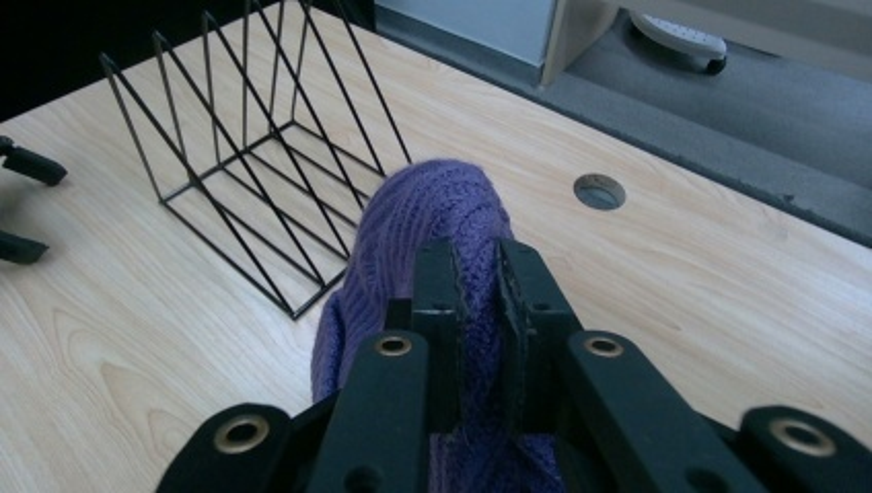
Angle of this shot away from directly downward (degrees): 38°
